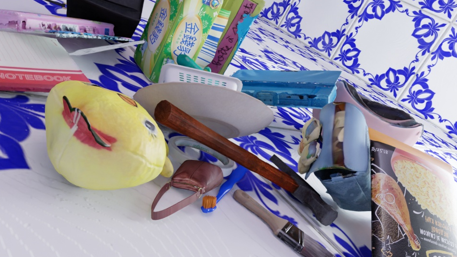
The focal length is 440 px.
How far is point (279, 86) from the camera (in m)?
0.856
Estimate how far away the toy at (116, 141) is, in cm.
46.1
